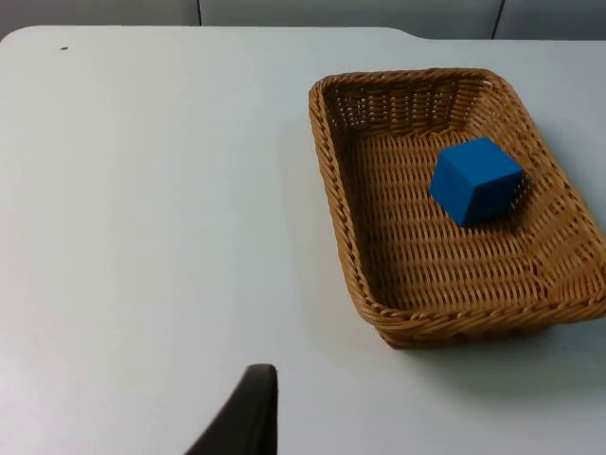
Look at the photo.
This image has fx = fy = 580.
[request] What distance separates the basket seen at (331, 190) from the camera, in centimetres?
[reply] 47.5 centimetres from the camera.
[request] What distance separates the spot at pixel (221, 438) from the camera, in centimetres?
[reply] 8.4 centimetres from the camera.
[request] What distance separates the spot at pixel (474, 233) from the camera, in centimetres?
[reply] 51.9 centimetres from the camera.
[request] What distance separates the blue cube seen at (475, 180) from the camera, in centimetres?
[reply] 48.5 centimetres from the camera.
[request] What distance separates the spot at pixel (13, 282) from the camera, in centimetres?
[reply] 48.0 centimetres from the camera.
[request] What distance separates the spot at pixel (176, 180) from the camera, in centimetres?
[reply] 56.5 centimetres from the camera.
